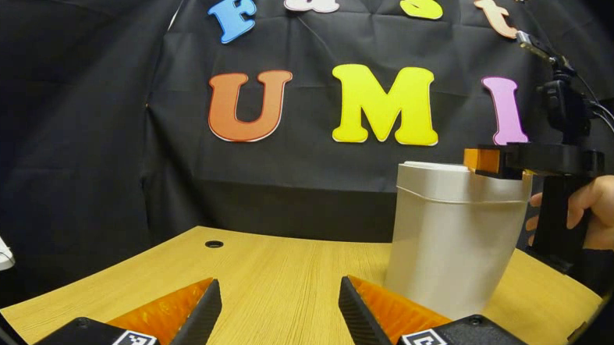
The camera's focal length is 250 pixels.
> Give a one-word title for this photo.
Workspace
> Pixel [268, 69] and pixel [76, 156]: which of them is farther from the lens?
Pixel [268, 69]
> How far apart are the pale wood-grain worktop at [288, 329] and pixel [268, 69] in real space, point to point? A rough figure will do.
34 in
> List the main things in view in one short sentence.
There is a wooden table, a pale bin, colourful letters on a black cloth, orange and black gripper fingers, and a hand holding another device.
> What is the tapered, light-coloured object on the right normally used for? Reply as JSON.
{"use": "holding things, such as rubbish"}
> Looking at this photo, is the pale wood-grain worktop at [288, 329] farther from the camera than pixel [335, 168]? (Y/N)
N
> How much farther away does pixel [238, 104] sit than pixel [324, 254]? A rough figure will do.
10 in
